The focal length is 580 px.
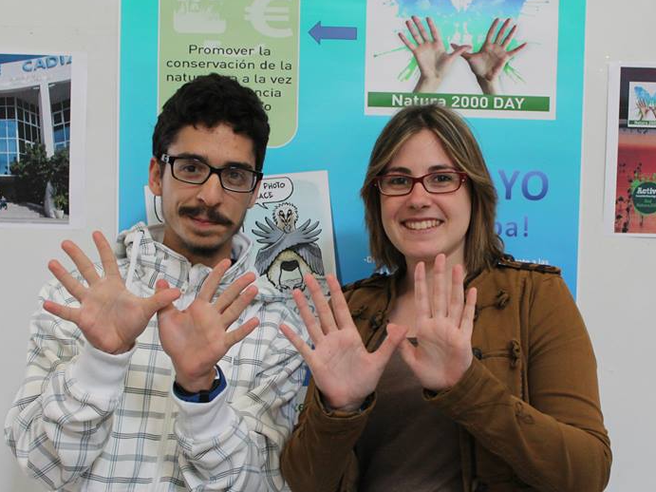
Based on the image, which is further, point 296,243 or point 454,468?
point 296,243

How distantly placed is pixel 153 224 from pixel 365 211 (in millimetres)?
470

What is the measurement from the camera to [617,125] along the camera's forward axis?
1.40 metres

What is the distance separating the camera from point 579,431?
92cm

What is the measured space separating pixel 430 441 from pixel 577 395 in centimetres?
27

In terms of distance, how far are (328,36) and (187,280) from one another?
0.68 m

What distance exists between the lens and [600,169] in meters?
1.41

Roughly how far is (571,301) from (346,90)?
74 cm

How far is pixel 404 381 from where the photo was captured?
1.08m

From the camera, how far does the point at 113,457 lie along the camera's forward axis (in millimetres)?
1078

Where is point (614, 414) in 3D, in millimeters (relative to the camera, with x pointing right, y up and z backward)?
(721, -424, -1394)

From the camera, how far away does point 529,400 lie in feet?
3.32

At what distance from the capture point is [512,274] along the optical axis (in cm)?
112

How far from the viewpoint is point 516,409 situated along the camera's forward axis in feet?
2.95

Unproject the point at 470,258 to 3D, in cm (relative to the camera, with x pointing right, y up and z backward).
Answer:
(29, -3, -115)

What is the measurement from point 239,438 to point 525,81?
3.47 feet

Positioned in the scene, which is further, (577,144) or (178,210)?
(577,144)

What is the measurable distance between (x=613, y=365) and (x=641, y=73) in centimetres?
73

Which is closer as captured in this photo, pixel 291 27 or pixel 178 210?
pixel 178 210

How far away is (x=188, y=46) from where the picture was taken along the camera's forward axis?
145 centimetres

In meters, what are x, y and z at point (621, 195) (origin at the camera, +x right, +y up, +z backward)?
(0.73, 0.13, -1.40)
